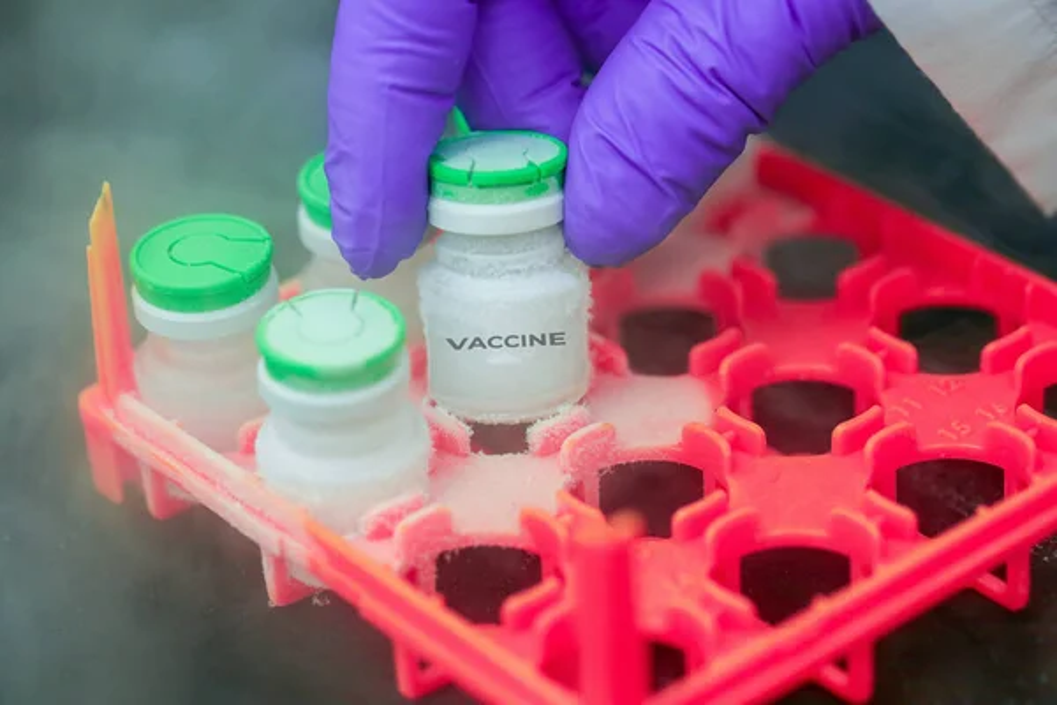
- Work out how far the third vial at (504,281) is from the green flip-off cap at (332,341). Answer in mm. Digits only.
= 29
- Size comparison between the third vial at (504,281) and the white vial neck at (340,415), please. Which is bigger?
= third vial
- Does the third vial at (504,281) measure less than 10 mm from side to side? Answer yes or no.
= No
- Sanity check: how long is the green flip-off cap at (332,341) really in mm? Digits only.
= 20
